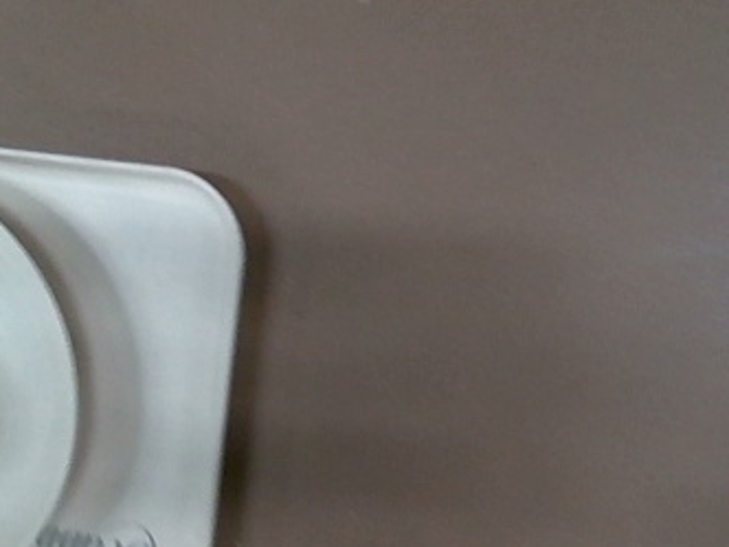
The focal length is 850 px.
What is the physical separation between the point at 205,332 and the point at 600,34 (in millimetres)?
198

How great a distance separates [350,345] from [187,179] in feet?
0.317

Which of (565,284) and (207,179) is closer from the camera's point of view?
(565,284)

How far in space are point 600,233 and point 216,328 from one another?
0.162m

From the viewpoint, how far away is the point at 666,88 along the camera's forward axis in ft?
1.073

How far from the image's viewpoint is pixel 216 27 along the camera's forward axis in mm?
365

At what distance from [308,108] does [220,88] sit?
39mm

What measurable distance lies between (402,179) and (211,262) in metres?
0.087

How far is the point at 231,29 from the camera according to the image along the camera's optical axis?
14.31 inches

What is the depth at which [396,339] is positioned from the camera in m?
0.349

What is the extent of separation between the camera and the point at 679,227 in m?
0.326

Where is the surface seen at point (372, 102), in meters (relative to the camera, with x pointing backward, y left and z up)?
(-0.351, -0.003, 0.068)

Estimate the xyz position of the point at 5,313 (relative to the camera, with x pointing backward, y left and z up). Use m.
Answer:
(-0.382, 0.160, -0.018)

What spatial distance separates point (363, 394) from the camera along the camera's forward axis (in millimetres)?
352

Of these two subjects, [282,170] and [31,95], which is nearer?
[282,170]

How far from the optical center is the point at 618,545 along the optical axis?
330 millimetres

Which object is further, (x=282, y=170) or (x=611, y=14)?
(x=282, y=170)

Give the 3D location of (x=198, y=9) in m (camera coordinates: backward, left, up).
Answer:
(-0.367, 0.068, 0.108)

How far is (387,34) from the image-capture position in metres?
0.350

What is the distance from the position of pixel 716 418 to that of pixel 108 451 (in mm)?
256

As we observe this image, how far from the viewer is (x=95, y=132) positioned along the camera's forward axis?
0.377m
